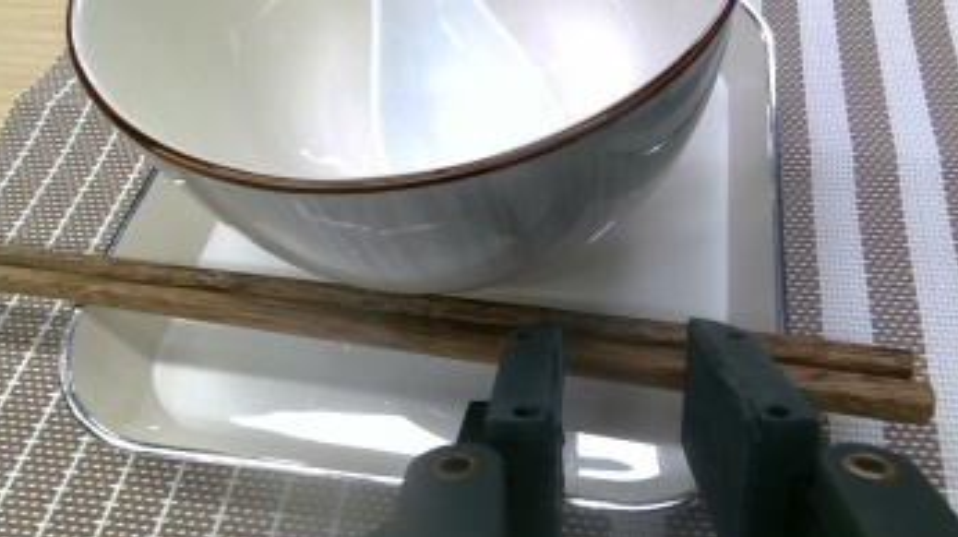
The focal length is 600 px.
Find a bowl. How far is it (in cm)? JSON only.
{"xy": [425, 142], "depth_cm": 13.3}
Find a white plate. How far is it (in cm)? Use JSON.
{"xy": [184, 388], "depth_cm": 14.0}
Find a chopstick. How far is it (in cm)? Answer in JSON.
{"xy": [851, 377], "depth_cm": 9.8}
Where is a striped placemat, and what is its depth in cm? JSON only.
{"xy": [928, 258], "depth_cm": 14.8}
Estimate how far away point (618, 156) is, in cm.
9.0
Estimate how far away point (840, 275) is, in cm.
14.7
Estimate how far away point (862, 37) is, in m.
0.18
